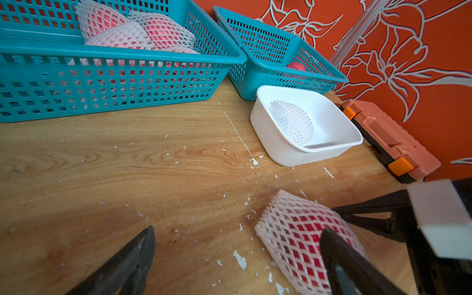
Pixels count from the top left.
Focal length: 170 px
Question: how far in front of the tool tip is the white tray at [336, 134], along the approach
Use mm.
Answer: 316 millimetres.

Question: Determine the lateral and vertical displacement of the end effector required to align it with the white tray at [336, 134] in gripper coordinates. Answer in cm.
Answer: Right by 24.6 centimetres, down by 8.2 centimetres.

